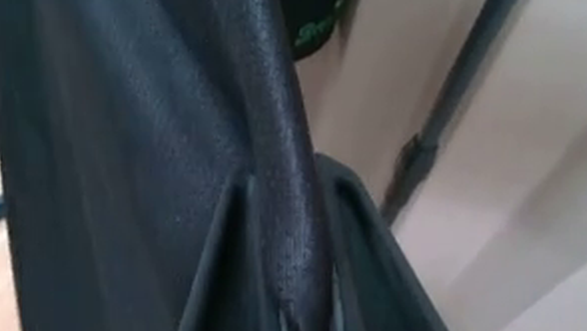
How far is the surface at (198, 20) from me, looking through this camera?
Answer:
12.8cm
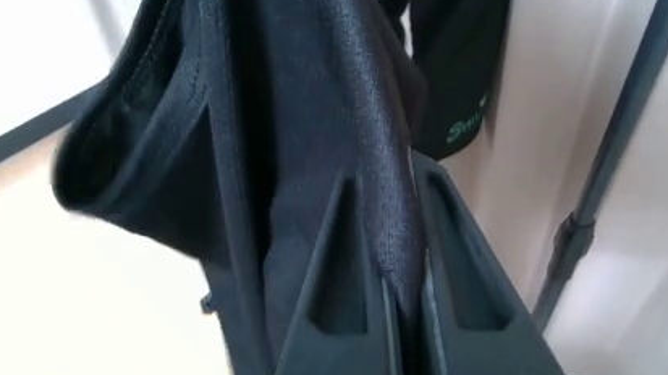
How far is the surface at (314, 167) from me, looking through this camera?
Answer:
14.3cm
